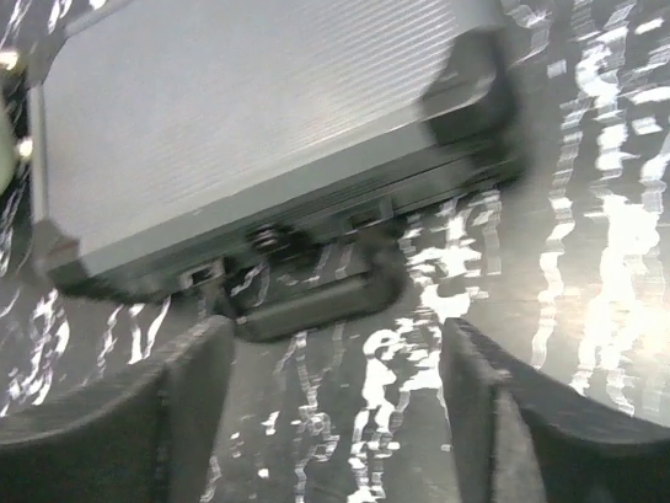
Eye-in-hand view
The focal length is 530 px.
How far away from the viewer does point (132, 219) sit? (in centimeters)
33.8cm.
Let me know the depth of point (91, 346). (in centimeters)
46.2cm.
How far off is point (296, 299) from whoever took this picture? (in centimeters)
36.0cm.
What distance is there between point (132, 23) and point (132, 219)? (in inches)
5.8in.
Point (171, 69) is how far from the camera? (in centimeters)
35.6cm.
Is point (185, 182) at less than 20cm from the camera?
No.
